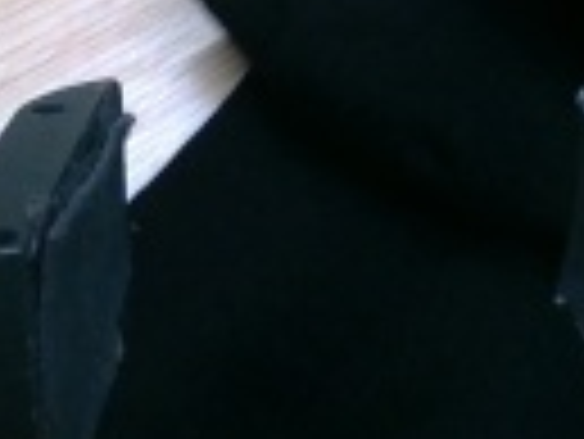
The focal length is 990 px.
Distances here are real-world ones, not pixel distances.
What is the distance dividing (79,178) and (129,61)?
0.074 meters

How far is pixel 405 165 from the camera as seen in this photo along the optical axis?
0.134 m

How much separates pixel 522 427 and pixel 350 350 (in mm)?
24

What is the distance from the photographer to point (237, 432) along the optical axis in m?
0.129

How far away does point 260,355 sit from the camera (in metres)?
0.133

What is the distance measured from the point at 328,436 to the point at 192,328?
0.022m

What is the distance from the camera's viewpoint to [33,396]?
0.072 meters

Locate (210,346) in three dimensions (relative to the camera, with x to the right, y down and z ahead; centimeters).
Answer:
(-1.0, 1.6, 12.7)

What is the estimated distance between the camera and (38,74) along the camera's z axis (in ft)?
0.495

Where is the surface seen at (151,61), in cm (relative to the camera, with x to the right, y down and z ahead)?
(-2.2, -2.5, 15.4)

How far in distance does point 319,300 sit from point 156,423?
0.028 metres

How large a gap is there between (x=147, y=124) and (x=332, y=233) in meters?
0.036

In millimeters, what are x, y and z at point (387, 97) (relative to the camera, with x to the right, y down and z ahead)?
(13, -17, 134)

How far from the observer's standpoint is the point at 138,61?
154mm

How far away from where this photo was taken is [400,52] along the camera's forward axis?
0.136 m

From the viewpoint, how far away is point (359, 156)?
0.449 ft

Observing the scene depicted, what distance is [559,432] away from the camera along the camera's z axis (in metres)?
0.119
